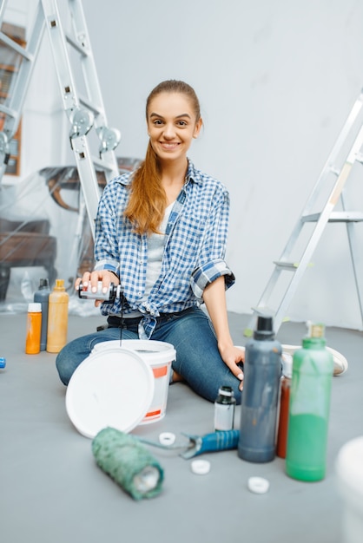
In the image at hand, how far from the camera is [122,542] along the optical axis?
69cm

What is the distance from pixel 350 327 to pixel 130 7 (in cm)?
245

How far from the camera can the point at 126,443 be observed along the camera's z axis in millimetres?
871

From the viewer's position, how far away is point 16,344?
1876 millimetres

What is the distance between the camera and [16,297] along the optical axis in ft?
8.46

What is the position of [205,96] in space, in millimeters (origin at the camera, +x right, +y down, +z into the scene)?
(142, -1040, 3084)

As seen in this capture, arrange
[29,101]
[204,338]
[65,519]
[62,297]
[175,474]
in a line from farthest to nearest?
[29,101]
[62,297]
[204,338]
[175,474]
[65,519]

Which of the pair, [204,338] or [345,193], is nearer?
[204,338]

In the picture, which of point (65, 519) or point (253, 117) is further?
point (253, 117)

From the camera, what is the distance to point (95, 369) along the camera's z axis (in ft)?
3.58

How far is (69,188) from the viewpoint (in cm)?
266

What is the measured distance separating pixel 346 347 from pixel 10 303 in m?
1.56

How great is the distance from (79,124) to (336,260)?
143cm

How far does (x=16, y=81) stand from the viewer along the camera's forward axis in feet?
7.94

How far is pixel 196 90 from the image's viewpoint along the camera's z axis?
10.3 ft

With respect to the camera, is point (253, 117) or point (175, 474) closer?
point (175, 474)

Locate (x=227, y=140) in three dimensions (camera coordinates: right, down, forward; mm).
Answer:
(270, -765, 3016)

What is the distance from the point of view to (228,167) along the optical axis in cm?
302

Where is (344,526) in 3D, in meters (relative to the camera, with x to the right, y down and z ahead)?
(0.16, 0.25, 0.51)

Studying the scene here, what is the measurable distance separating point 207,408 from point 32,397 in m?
0.44

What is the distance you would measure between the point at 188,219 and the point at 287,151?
1.55 metres

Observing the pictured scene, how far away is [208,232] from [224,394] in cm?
53

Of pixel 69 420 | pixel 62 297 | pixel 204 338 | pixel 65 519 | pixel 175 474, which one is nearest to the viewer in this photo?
pixel 65 519
